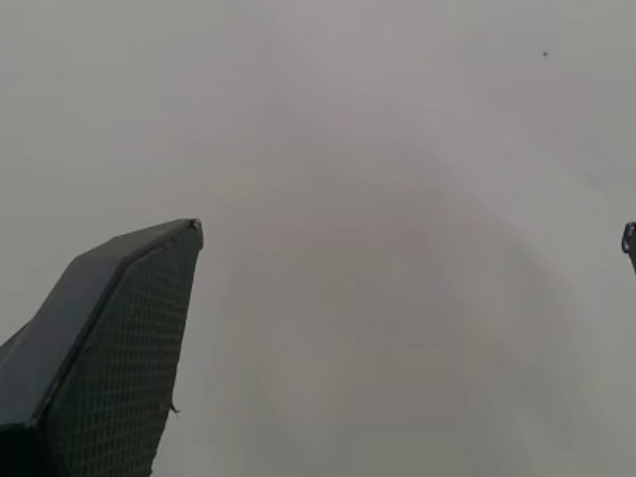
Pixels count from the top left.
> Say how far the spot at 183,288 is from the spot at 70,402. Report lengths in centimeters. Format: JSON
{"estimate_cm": 3.5}
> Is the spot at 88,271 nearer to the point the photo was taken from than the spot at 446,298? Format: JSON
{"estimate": true}
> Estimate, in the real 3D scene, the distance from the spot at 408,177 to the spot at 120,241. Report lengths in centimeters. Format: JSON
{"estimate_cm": 10.5}
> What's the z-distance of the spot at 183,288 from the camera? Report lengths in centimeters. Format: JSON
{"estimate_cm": 9.6}
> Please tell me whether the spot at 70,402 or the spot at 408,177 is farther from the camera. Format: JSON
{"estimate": "spot at 408,177"}
